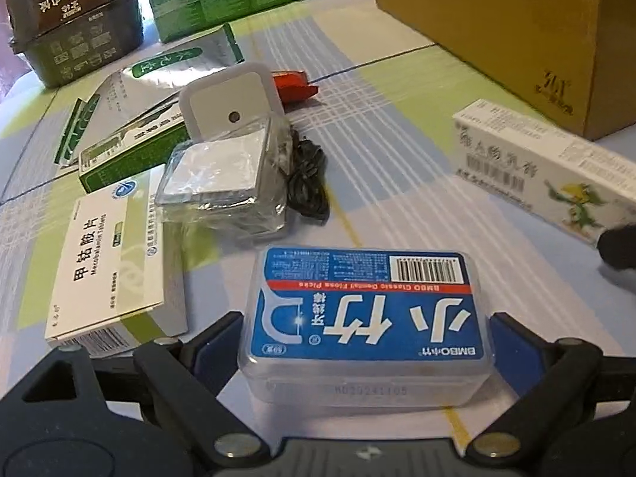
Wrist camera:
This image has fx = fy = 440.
Would it be wrong to deny that the blue label at (x=366, y=314) is to the right of the wrapped adapter at (x=220, y=178), from the camera's perspective?
Answer: Yes.
Left or right: which direction should I push the wrapped adapter at (x=220, y=178) to close its gap with the photo's centre line?
Answer: Right.
In a selfie-style mirrored version of this photo, is the green box at (x=122, y=154) on the right side?
Answer: Yes.
